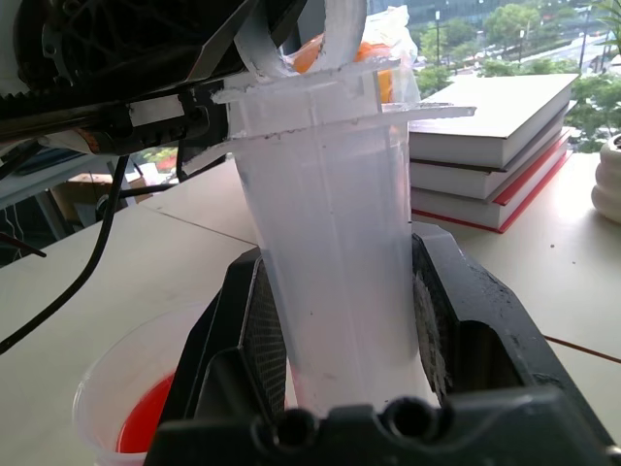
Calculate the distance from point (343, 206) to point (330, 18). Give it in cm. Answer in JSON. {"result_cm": 4}
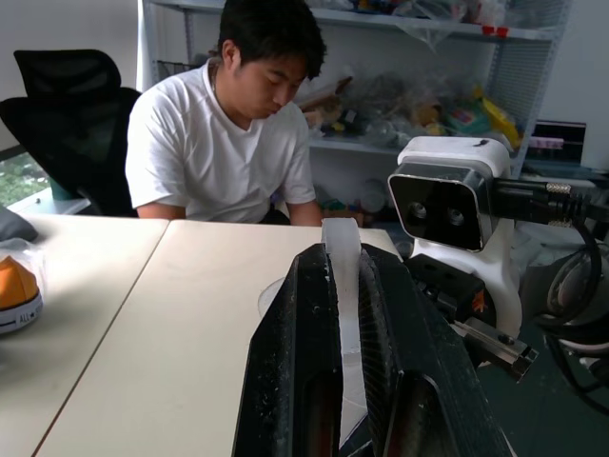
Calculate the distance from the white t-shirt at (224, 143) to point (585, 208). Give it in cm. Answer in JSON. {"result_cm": 81}
